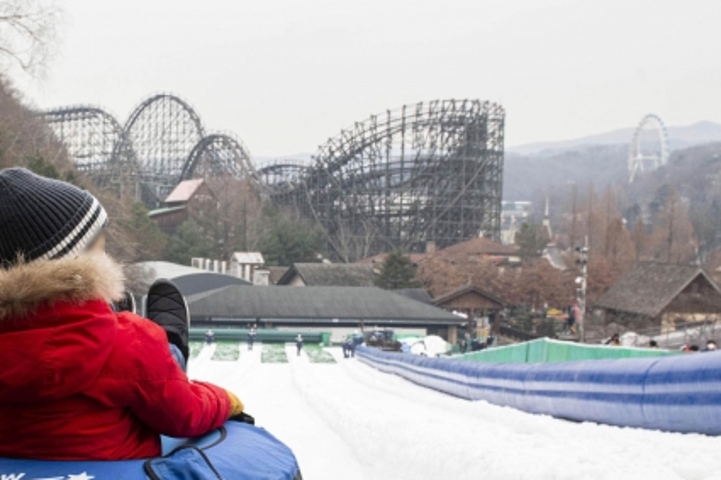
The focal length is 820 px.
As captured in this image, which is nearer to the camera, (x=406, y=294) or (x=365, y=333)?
(x=365, y=333)

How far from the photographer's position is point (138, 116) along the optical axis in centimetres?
6172

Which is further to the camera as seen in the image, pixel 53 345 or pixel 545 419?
pixel 545 419

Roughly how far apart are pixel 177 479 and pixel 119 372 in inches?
10.7

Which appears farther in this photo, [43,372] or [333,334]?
[333,334]

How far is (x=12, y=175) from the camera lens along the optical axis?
198cm

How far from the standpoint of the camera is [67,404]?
184cm

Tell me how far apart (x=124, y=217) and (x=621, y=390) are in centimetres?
2680

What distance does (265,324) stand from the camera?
3686cm

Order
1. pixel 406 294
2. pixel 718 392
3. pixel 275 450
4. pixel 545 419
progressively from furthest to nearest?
pixel 406 294
pixel 545 419
pixel 718 392
pixel 275 450

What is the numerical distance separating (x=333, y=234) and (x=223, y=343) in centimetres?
3274

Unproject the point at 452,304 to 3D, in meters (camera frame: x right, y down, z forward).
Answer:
(5.08, 3.62, 46.68)

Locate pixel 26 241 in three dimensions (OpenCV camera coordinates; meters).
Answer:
(-0.82, 0.00, 1.96)

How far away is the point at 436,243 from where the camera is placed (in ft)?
195

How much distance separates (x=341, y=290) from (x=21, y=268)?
38.1 metres

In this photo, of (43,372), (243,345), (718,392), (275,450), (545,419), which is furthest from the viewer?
(243,345)

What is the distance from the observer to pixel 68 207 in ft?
6.58

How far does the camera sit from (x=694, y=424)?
5180 mm

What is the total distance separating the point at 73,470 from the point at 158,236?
132 feet

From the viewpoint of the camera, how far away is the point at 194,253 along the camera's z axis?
60279 millimetres

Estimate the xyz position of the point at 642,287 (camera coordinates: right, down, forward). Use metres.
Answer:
(13.34, 2.27, 40.28)

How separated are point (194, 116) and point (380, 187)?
14762 mm

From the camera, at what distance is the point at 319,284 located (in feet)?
159
